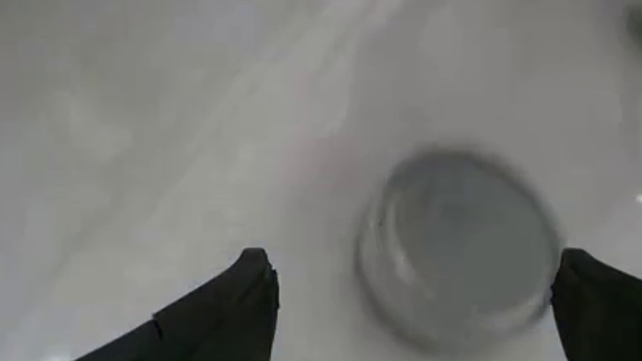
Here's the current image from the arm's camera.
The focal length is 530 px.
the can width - 3.9 inches.
